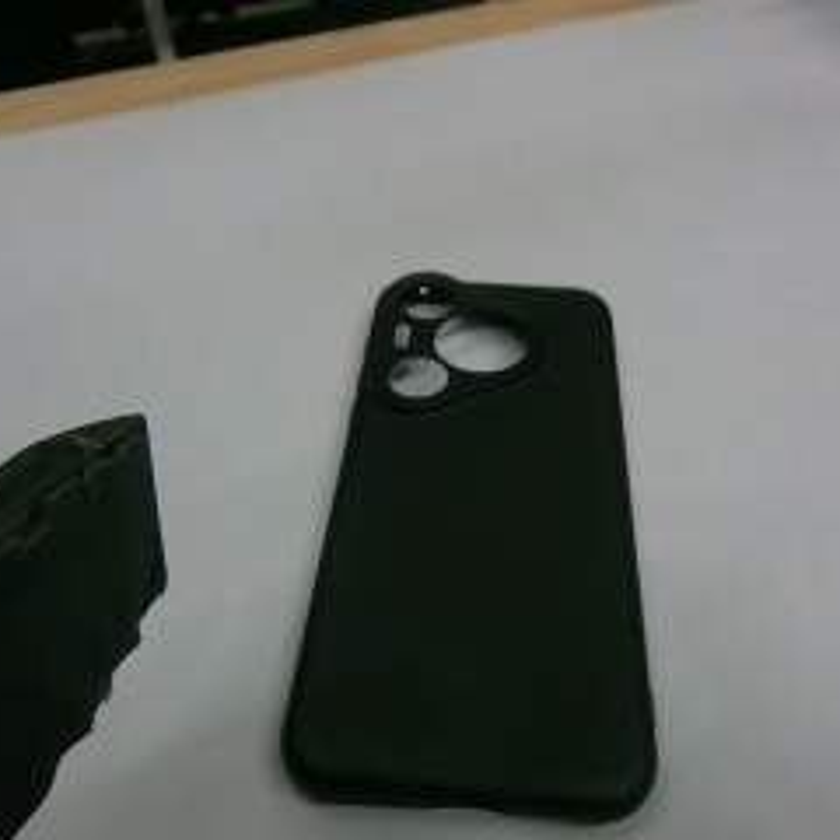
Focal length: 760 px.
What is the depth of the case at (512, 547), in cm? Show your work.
Real size ≈ 7.5 cm
Edge pixels: (328, 534), (635, 556)
Size in pixels = √((635 - 328)² + (556 - 534)²) = 308 px
Distance = focal length × real size / size in pixels = 760 × 7.5 / 308 = 18.5 cm
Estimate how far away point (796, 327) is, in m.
0.256
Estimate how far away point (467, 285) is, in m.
0.254
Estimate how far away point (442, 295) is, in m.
0.253
